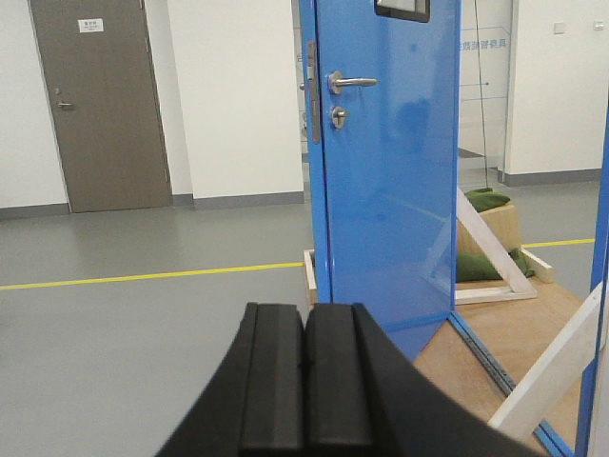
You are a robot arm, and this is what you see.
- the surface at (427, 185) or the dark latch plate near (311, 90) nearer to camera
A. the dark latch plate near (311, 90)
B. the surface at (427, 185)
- A
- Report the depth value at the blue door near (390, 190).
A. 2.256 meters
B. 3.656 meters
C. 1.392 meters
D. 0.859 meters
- C
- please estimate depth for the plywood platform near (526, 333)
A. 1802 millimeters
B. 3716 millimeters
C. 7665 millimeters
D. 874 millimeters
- A
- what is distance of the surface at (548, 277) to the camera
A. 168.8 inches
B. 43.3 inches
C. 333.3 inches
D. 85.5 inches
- D
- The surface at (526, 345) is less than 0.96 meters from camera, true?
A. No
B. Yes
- A
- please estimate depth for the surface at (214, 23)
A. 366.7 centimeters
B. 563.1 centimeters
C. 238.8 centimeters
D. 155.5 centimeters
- A
